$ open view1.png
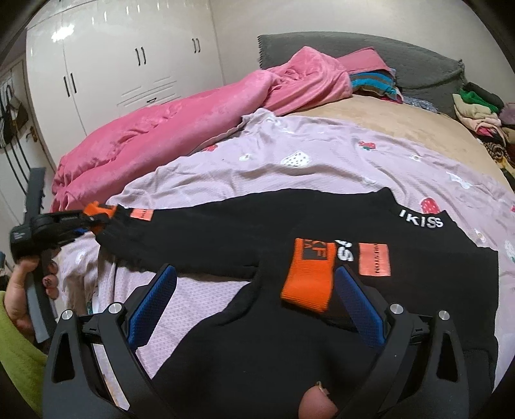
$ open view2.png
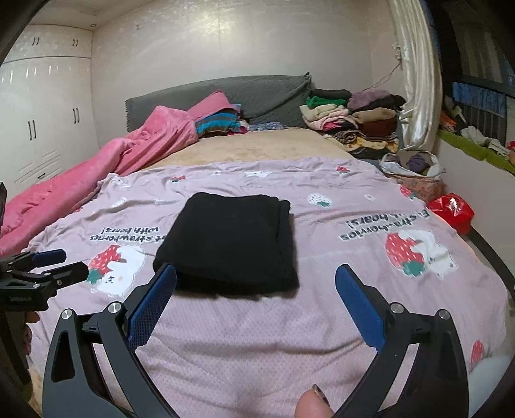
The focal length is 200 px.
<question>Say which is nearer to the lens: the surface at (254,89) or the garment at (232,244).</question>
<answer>the garment at (232,244)</answer>
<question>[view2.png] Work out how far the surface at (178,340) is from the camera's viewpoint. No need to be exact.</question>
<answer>approximately 18 centimetres</answer>
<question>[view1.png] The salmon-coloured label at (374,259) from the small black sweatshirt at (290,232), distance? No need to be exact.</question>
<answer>approximately 12 centimetres</answer>
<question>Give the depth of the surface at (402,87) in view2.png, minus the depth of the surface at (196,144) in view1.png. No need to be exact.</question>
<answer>79 centimetres</answer>
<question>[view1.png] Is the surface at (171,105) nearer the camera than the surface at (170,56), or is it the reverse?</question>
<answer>the surface at (171,105)</answer>
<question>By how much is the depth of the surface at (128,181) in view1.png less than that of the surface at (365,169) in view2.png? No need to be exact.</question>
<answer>21 centimetres</answer>
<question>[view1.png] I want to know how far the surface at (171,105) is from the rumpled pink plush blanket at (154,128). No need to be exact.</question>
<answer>approximately 26 centimetres</answer>
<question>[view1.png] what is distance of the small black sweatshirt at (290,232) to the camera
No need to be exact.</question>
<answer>approximately 25 centimetres</answer>
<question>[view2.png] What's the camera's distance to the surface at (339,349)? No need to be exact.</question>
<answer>approximately 16 centimetres</answer>
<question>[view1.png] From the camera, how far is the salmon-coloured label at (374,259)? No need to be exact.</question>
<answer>approximately 21 centimetres</answer>
